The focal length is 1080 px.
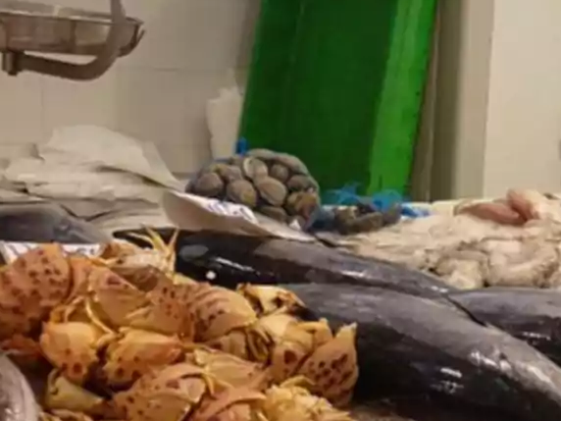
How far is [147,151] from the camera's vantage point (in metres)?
2.61

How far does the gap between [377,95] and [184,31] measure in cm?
54

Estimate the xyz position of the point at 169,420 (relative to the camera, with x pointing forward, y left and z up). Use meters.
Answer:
(0.70, 0.07, -0.13)

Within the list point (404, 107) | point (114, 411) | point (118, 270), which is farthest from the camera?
point (404, 107)

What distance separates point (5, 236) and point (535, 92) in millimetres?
1865

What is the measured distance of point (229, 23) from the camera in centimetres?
279

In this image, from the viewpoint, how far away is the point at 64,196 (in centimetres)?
221

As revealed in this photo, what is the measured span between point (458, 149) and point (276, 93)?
514 millimetres

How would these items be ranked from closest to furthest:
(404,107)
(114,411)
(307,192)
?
(114,411) → (307,192) → (404,107)

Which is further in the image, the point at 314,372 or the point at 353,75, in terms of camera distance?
the point at 353,75

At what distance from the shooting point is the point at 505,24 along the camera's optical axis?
102 inches

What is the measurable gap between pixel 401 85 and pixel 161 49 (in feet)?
1.99

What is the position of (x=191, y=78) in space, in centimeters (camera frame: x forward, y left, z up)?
(274, 22, 34)

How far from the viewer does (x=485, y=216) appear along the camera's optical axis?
1627 mm

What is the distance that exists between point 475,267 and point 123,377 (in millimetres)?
629

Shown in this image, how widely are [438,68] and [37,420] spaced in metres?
2.08

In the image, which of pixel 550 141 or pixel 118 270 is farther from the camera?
pixel 550 141

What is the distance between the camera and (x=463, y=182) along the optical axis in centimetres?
259

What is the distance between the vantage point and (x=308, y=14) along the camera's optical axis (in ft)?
8.97

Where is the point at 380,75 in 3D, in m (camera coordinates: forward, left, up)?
(2.51, -0.23, 0.32)

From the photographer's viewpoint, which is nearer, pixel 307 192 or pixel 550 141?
pixel 307 192

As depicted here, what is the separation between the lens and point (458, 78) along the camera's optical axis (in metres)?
2.57

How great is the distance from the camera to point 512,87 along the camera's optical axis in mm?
2627
